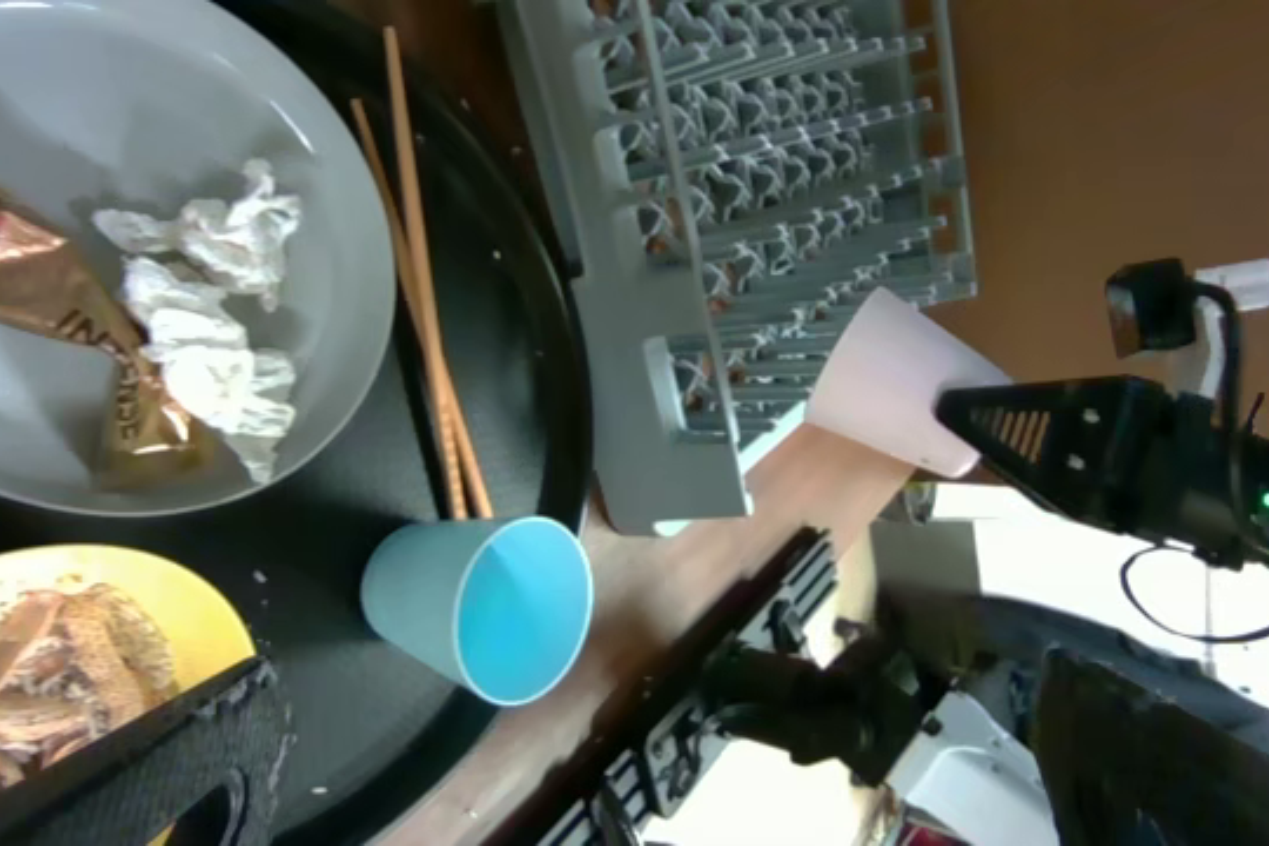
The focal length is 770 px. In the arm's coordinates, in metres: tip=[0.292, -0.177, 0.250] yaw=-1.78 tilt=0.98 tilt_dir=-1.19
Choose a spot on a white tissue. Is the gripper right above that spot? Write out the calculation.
White tissue: at (229, 379)
Spot straight below the gripper: (67, 530)
Gap right in the picture ≈ 0.037 m
Gap up in the picture ≈ 0.054 m
Picture right, in the arm's axes = (cos(yaw), sin(yaw)) = (cos(-1.78), sin(-1.78)) = (-0.208, -0.978)
Picture up, in the arm's axes = (-sin(yaw), cos(yaw)) = (0.978, -0.208)
Move = gap right × picture right + gap up × picture up = 0.037 × (-0.208, -0.978) + 0.054 × (0.978, -0.208) = (0.045, -0.047) m
New position = tip + move = (0.292, -0.177) + (0.045, -0.047) = (0.337, -0.224) m
Length of the move = √(0.045² + (-0.047)²) = 0.065 m
Lined up (within 0.02 m)? 0.065 ≥ 0.02, so no
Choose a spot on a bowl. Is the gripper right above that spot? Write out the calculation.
Bowl: at (104, 104)
Spot straight below the gripper: (67, 530)
Gap right in the picture ≈ 0.005 m
Gap up in the picture ≈ 0.149 m
Picture right, in the arm's axes = (cos(yaw), sin(yaw)) = (cos(-1.78), sin(-1.78)) = (-0.208, -0.978)
Picture up, in the arm's axes = (-sin(yaw), cos(yaw)) = (0.978, -0.208)
Move = gap right × picture right + gap up × picture up = 0.005 × (-0.208, -0.978) + 0.149 × (0.978, -0.208) = (0.145, -0.036) m
New position = tip + move = (0.292, -0.177) + (0.145, -0.036) = (0.437, -0.213) m
Length of the move = √(0.145² + (-0.036)²) = 0.149 m
Lined up (within 0.02 m)? 0.149 ≥ 0.02, so no
